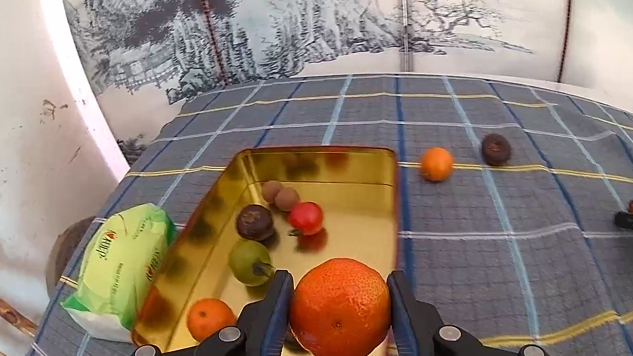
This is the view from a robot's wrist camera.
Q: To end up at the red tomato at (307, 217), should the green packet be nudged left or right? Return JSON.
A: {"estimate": "right"}
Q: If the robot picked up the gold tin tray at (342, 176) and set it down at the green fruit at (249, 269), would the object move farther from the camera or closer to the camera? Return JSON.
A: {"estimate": "closer"}
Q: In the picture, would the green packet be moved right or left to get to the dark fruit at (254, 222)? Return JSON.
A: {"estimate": "right"}
